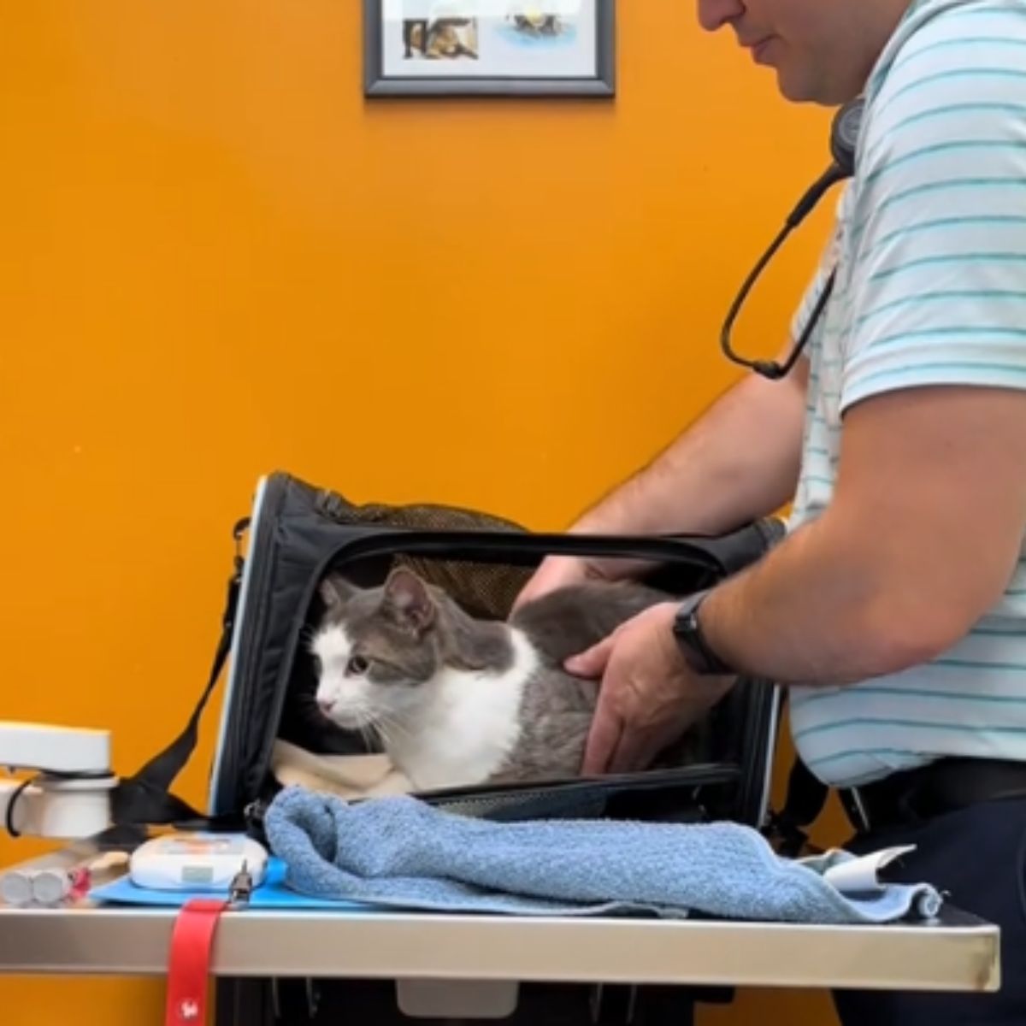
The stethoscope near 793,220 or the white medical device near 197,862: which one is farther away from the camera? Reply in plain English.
The stethoscope, I'd say.
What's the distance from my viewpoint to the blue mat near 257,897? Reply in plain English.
Roughly 156 centimetres from the viewpoint.
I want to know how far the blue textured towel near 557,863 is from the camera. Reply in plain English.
About 154 centimetres.
